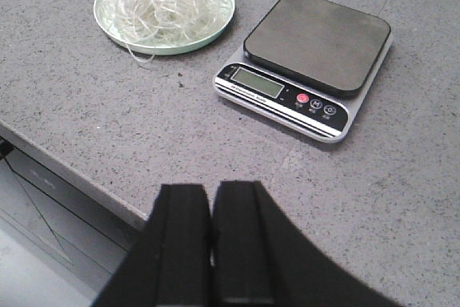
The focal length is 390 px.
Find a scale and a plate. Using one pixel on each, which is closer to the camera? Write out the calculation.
Scale: pixel (303, 70), depth ≈ 41.4 cm
Plate: pixel (159, 50), depth ≈ 46.3 cm
Comparison: 41.4 < 46.3
Closer to the camera: scale
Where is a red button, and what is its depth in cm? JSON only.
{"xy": [303, 98], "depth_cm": 40.6}
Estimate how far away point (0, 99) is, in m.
0.429
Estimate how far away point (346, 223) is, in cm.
34.0
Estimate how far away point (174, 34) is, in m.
0.459
